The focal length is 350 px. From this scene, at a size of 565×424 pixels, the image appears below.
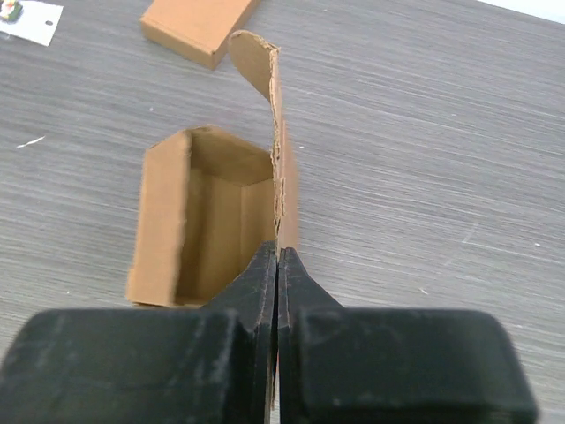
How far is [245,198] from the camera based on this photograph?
1.020ft

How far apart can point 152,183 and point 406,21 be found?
0.369 metres

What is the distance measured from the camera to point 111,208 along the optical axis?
30.9 cm

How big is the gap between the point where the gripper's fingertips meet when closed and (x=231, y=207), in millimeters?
161

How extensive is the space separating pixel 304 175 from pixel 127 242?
174mm

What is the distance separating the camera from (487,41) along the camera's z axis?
42.3cm

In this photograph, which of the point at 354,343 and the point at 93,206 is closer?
the point at 354,343

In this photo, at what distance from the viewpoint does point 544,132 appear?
394 millimetres

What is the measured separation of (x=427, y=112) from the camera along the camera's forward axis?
1.252 feet

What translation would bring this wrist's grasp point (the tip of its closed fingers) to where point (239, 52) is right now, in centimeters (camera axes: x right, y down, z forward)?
(-1.7, -9.0, 0.7)

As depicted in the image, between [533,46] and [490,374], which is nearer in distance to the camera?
[490,374]

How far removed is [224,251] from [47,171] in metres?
0.180

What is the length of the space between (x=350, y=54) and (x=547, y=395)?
0.390 meters

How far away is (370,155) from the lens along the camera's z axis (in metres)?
0.357

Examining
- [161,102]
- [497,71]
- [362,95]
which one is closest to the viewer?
[161,102]

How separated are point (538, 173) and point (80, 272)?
0.472 metres

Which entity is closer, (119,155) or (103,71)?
(119,155)

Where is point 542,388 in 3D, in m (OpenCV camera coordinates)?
(0.236, 0.161, 0.312)

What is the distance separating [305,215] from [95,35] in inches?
11.30

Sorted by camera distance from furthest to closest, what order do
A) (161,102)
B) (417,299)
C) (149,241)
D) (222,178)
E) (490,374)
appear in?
(161,102) → (417,299) → (222,178) → (149,241) → (490,374)

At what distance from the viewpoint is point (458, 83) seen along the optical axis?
1.307 ft

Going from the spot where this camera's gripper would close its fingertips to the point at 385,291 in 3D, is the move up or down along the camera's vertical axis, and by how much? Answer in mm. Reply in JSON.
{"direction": "down", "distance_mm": 55}

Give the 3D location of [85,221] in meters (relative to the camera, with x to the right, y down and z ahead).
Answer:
(-0.176, 0.008, 0.304)

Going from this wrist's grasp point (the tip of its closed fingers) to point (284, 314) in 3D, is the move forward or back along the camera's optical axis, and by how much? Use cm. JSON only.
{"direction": "back", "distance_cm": 7.1}

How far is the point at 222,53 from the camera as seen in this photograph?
36.1 centimetres

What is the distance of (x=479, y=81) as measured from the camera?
40.3cm

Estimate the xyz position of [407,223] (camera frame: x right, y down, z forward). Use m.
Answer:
(0.122, 0.011, 0.341)
